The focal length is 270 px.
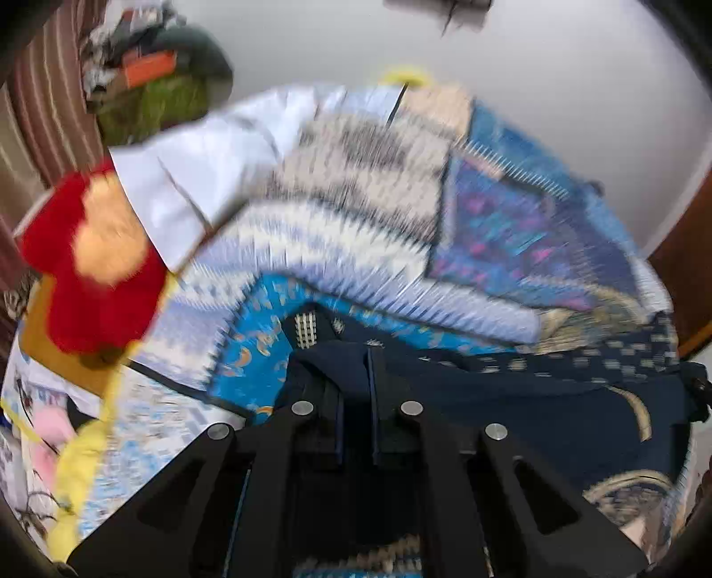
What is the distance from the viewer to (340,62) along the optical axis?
908 mm

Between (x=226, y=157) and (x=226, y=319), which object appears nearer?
(x=226, y=319)

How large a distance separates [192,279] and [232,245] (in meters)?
0.053

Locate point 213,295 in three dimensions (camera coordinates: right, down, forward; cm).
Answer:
(-12.2, 0.8, 21.1)

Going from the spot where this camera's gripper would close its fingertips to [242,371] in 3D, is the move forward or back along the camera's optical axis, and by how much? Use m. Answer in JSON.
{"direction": "forward", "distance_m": 0.042}

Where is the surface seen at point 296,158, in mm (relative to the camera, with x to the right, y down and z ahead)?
(-83, -177, 345)

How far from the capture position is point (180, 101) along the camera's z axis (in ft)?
2.699

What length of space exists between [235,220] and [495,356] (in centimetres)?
29.5

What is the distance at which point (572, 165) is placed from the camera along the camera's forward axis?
1.025 m

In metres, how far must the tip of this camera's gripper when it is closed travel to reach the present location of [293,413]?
0.060

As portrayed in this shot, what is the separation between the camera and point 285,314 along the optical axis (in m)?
0.212

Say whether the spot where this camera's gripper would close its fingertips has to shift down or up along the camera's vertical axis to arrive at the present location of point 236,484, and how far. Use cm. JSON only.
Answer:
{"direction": "down", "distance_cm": 1.8}

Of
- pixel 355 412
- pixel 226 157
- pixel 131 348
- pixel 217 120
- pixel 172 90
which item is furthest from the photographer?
pixel 172 90

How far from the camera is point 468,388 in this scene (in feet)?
0.491

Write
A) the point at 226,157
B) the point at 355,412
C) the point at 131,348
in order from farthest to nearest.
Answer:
the point at 226,157 → the point at 131,348 → the point at 355,412

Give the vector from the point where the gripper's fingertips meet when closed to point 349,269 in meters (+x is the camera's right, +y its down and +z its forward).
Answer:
(-0.006, -0.051, 0.121)

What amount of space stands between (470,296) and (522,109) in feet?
4.157

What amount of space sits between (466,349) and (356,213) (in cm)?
18.2

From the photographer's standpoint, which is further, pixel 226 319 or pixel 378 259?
pixel 378 259

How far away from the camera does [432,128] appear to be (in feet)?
1.307

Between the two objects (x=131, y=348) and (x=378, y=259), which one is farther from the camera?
(x=378, y=259)

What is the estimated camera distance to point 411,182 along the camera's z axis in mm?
338

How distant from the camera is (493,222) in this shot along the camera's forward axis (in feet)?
1.155

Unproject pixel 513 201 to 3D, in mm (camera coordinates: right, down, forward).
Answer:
(267, -144, 392)

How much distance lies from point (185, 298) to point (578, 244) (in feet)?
1.605

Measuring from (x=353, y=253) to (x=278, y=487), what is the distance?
23.2cm

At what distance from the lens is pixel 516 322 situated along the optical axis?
22.3 centimetres
